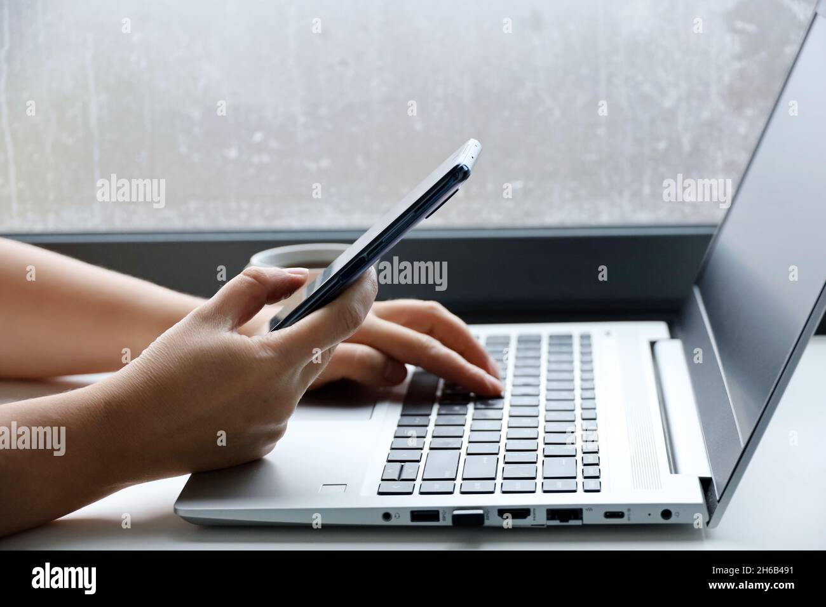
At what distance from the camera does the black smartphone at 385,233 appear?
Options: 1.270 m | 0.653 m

0.653 m

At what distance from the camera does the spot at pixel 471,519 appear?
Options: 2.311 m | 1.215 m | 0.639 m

0.639 m

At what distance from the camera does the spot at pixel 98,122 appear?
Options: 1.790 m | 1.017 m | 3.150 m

1.017 m

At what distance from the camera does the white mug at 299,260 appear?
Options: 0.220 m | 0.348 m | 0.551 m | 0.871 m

0.871 m

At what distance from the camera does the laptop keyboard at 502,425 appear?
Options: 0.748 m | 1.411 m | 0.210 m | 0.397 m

0.748 m

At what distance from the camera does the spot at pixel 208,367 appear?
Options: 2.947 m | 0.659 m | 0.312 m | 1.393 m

0.659 m

